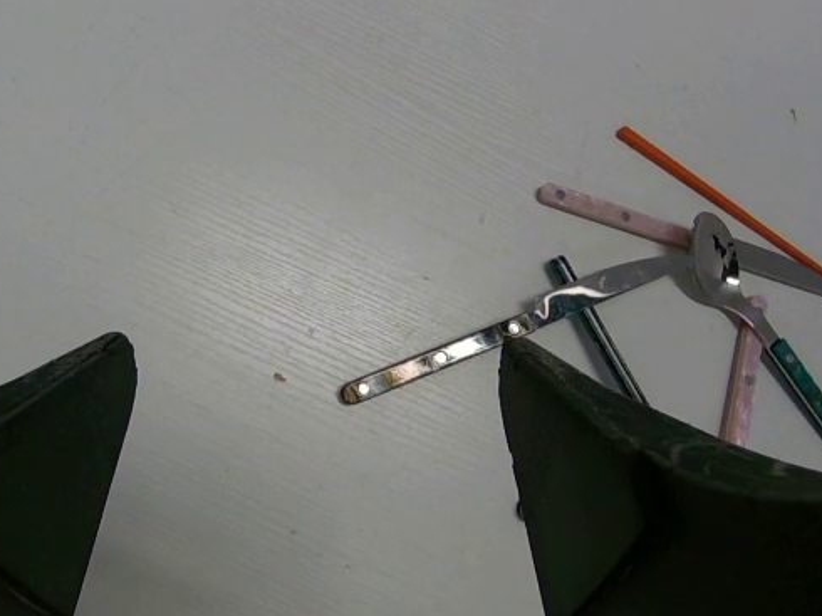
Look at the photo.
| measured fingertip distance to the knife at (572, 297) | 11.1 inches |
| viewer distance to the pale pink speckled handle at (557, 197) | 16.0 inches |
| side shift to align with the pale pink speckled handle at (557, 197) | Right 5.5 inches |
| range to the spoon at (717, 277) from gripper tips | 13.7 inches |
